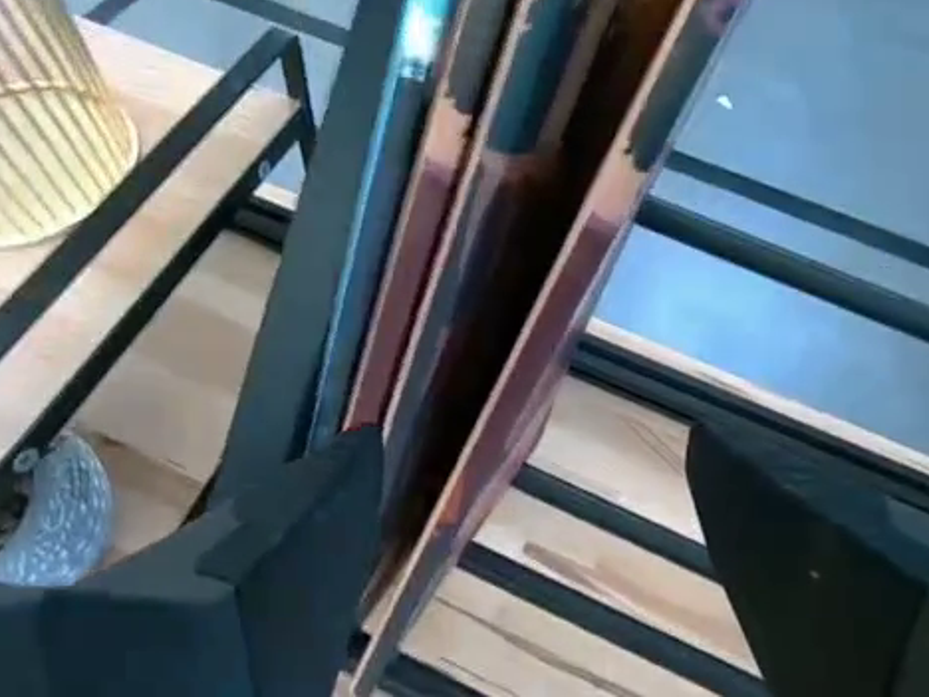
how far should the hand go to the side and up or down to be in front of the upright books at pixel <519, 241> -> 4 millimeters to the left, then 28 millimeters up
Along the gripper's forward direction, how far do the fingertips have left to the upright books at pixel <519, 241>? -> roughly 36 millimeters
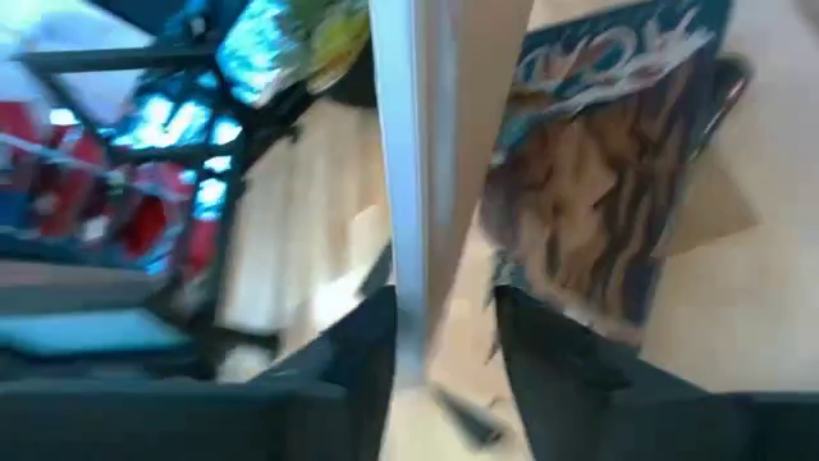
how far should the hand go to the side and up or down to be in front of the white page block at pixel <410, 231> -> 11 millimeters to the left, then 26 millimeters up
